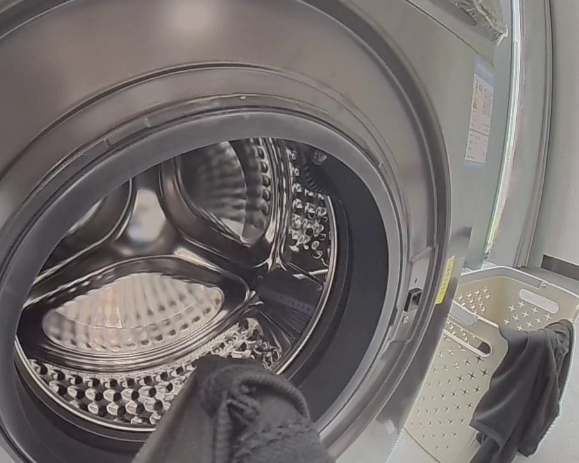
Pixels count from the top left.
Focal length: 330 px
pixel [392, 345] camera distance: 13.6 inches.
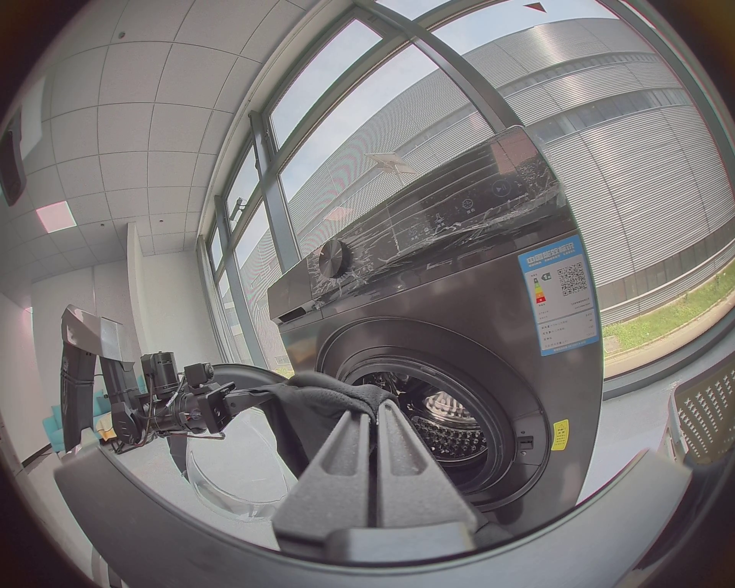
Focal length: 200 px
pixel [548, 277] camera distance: 5.9 inches.
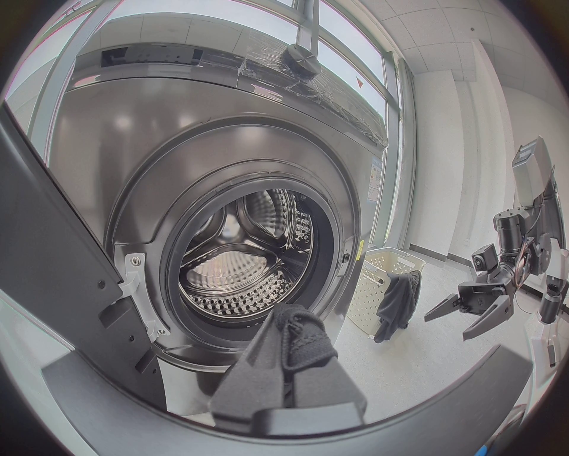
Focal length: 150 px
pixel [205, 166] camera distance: 5.8 inches.
